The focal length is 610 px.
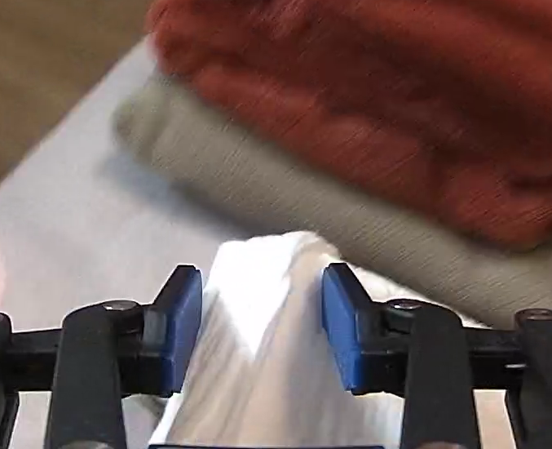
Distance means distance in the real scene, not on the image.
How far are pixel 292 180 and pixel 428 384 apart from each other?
187 mm

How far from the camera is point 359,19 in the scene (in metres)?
0.217

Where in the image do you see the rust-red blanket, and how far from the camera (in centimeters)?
[409, 47], 21.5 centimeters

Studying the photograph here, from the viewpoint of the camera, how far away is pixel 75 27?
106.6 cm

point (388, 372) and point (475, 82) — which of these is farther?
point (475, 82)

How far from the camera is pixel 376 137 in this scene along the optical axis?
0.252 m

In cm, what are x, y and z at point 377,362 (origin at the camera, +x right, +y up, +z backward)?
(1.7, -2.4, -10.1)

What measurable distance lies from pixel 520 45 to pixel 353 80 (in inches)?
2.90

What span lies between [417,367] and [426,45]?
0.154 meters

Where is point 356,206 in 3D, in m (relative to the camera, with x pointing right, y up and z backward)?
(0.035, 0.008, -0.261)

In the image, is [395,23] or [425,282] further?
[425,282]

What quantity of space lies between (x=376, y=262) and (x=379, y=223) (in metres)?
0.017

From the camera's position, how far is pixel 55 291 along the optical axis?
10.50 inches

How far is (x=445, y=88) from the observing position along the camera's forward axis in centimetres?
23.2

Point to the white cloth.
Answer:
[254,325]

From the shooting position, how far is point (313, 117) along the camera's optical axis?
0.253 m

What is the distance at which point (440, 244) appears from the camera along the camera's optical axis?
0.259m

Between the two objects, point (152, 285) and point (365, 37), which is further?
point (152, 285)

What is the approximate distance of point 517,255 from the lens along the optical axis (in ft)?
0.849
